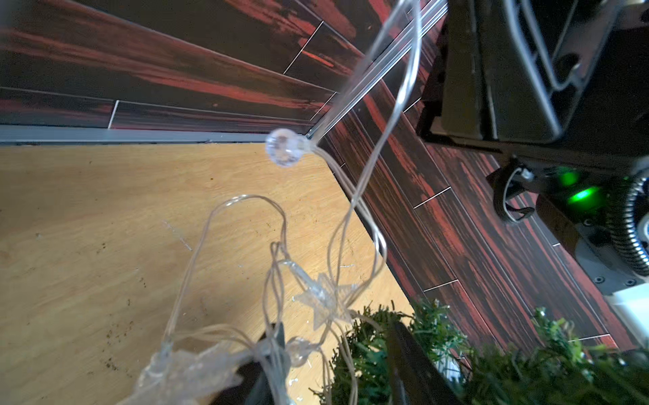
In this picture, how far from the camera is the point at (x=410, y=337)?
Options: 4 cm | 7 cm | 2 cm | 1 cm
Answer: 7 cm
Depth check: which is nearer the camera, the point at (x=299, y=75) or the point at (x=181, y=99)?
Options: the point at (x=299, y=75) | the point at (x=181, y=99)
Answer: the point at (x=181, y=99)
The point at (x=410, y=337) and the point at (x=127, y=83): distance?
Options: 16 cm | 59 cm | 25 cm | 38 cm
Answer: 38 cm
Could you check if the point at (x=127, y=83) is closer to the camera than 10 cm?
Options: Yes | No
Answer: No
